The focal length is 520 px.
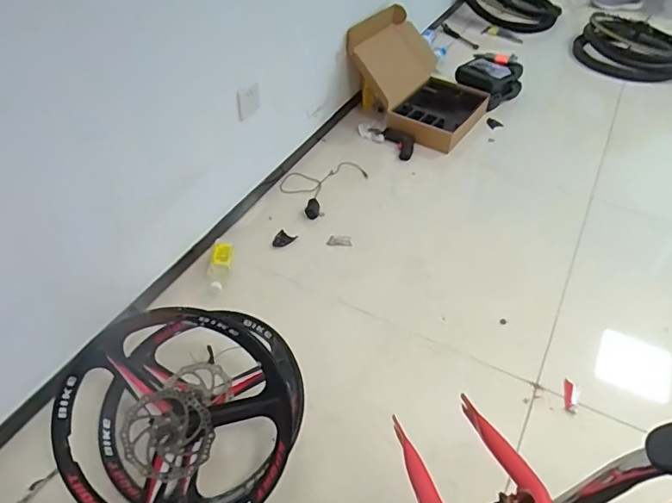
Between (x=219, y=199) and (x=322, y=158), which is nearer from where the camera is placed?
(x=219, y=199)

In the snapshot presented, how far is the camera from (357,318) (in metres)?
1.328

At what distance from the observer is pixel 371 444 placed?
1.073 m

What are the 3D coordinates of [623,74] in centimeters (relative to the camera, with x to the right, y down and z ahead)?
(135.2, -83.3, 246.2)

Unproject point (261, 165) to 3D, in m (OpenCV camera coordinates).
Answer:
(-0.231, -0.266, 1.623)

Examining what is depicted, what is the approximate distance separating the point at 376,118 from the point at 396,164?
0.399 metres

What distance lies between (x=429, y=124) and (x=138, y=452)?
1.481 metres

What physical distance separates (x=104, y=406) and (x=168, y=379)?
13.1 cm

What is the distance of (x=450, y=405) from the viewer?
3.768 feet

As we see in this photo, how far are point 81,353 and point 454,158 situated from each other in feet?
4.560

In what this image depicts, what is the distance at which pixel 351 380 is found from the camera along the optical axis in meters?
1.175

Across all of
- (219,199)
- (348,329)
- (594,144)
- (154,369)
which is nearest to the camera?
(154,369)

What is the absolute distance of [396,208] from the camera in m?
1.690

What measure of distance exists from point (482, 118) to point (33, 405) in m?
1.721

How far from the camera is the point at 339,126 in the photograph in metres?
1.978

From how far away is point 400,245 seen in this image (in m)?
1.554

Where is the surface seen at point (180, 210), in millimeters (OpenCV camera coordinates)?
(-405, -107, 1363)

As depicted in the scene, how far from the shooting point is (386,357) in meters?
1.231

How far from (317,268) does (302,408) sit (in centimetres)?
49.2

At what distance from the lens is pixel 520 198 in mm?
1755

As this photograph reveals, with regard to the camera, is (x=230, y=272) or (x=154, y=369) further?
(x=230, y=272)

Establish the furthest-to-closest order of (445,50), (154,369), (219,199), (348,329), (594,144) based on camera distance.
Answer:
(445,50)
(594,144)
(219,199)
(348,329)
(154,369)

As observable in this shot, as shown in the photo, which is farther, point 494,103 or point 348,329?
point 494,103
